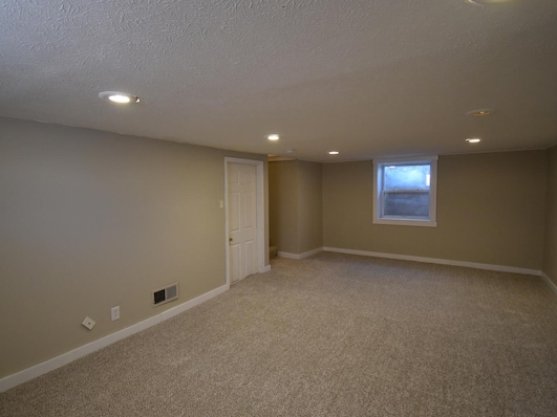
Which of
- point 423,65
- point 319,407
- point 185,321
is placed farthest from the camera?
point 185,321

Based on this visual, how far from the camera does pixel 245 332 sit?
10.2 ft

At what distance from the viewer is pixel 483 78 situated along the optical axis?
1525 millimetres

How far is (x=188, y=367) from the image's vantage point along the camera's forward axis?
2520mm

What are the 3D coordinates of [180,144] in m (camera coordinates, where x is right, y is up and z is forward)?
(-1.18, 0.78, 3.54)

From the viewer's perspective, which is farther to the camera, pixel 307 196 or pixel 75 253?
pixel 307 196

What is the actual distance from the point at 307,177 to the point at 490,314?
382cm

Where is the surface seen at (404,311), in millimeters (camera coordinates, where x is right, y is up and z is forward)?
(1521, -1249, 3588)

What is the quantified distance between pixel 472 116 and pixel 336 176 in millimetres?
4210

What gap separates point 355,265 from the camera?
5.60 metres

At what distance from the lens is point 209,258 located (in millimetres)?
4026

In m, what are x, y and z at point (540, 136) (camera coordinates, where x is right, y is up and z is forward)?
(3.10, 0.85, 3.51)

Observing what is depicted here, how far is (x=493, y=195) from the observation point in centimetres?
508

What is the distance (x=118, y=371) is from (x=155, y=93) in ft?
7.47

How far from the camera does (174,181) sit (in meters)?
3.49

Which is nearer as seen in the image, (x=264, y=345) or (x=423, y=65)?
(x=423, y=65)

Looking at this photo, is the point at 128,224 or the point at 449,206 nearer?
the point at 128,224

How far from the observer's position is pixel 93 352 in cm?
276

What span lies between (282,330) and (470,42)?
288 cm

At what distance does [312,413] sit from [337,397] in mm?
248

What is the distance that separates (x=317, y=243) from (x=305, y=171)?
1712 millimetres

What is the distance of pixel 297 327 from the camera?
3.21 metres

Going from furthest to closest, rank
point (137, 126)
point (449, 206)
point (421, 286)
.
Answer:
1. point (449, 206)
2. point (421, 286)
3. point (137, 126)
